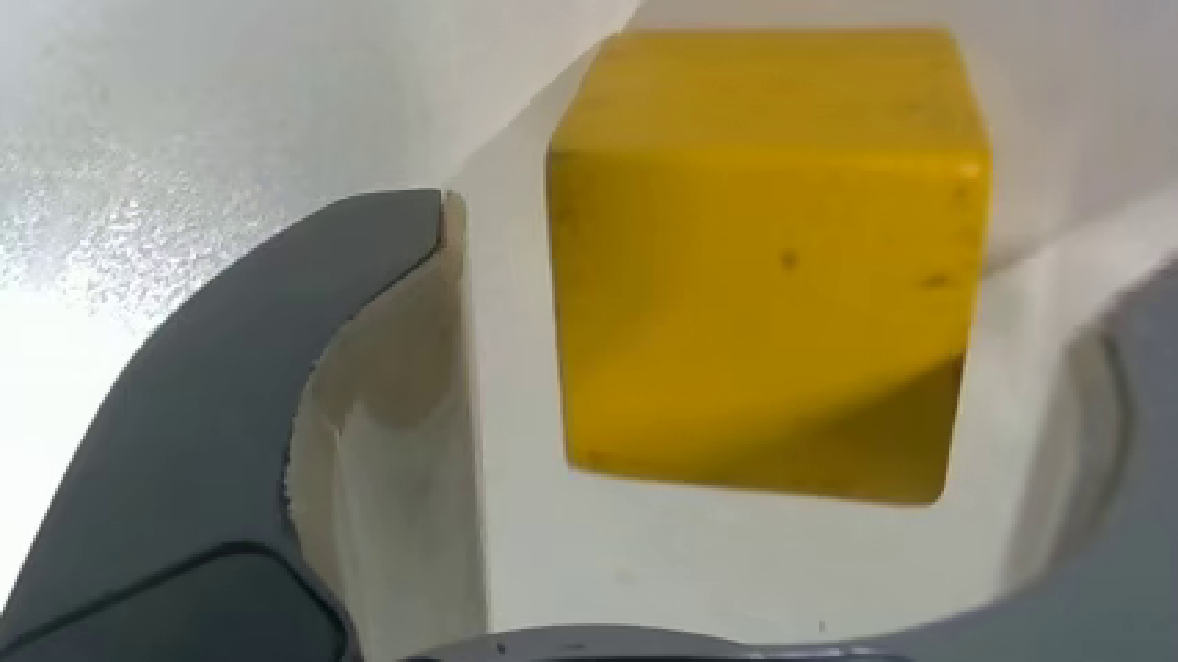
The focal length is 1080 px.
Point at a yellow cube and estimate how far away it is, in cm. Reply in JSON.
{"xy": [768, 291], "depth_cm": 9.8}
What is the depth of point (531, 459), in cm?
17.4
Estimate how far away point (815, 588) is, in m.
0.171
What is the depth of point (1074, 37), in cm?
11.9
